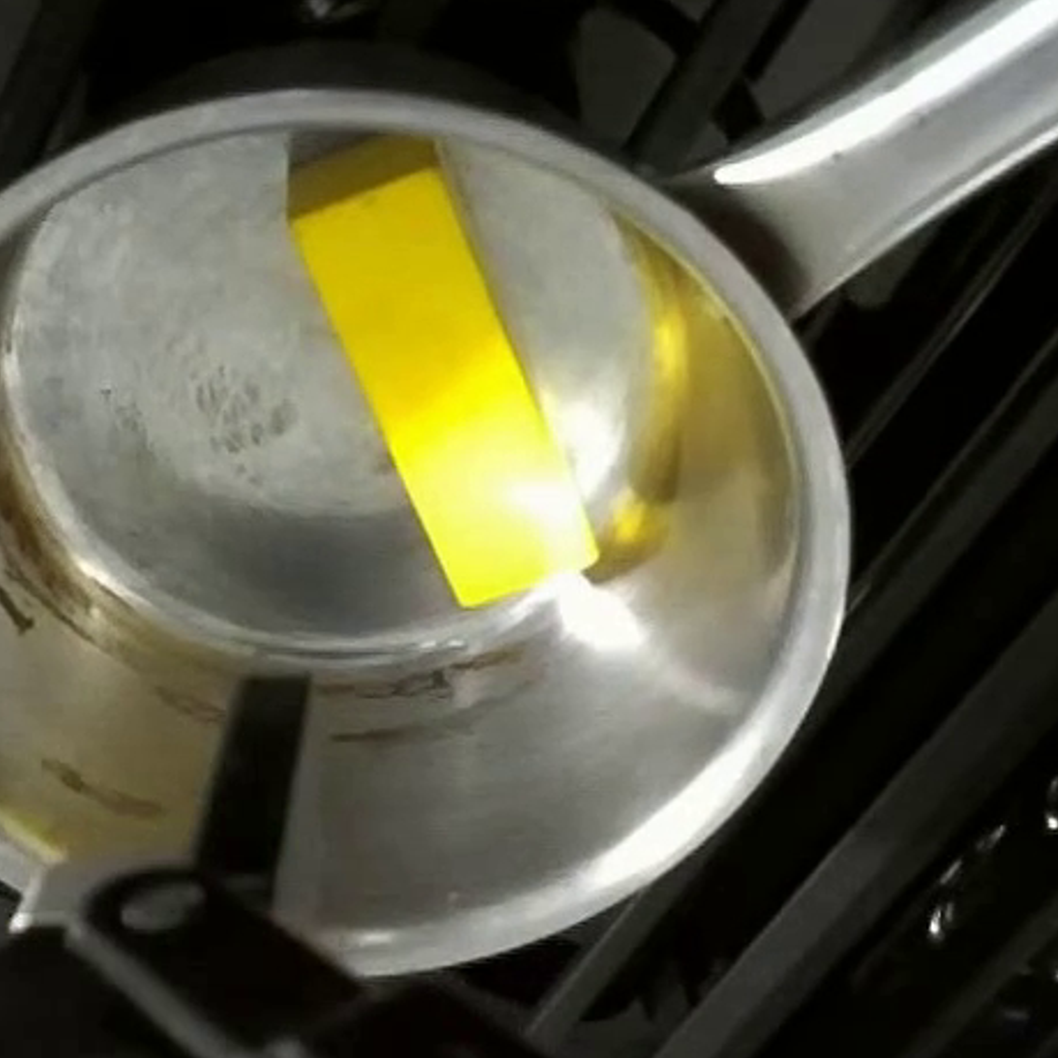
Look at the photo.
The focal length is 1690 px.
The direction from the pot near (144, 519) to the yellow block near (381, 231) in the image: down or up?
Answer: Up
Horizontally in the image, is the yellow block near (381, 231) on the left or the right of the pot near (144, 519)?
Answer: Right
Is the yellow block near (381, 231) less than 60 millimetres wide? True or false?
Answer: True
